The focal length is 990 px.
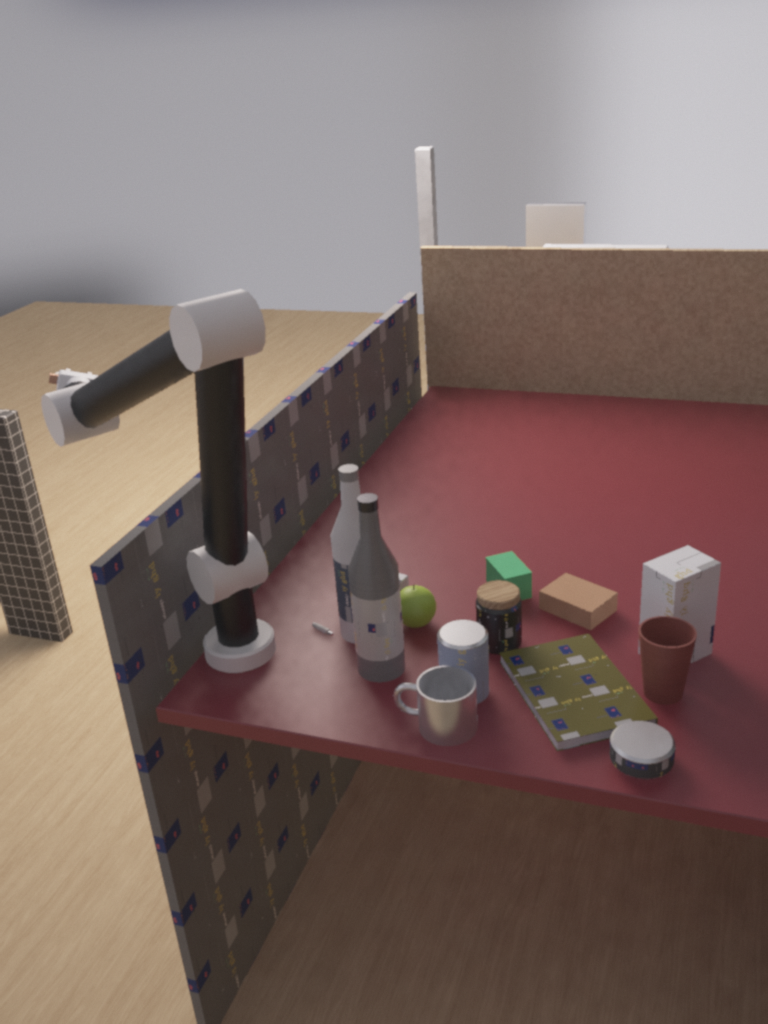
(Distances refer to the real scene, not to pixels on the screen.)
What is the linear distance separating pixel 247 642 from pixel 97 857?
1056 mm

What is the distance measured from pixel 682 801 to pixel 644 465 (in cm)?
103.0

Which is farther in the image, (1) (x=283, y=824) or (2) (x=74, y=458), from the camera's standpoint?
(2) (x=74, y=458)

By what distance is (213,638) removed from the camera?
1.621 metres

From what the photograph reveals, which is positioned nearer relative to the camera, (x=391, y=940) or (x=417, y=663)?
(x=417, y=663)

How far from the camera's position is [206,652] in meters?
1.601

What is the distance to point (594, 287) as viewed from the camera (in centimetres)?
244.2

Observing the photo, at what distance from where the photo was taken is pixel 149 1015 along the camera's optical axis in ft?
6.414

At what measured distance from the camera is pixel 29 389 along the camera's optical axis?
539.9 cm

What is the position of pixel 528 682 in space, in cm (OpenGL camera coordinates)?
(21.7, -25.5, -149.0)

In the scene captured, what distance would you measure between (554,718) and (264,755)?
78.5cm

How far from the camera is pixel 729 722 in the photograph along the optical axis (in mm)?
1406

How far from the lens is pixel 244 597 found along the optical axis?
1.563 metres

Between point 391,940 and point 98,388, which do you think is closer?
point 98,388

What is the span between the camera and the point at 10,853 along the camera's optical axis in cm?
236.5

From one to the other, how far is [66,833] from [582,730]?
1540 mm

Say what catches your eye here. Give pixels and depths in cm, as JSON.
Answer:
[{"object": "cup", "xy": [665, 660], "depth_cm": 140.4}, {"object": "block", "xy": [510, 572], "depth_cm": 171.0}]

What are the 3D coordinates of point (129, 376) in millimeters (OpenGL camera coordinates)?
(-367, 196, -1436)
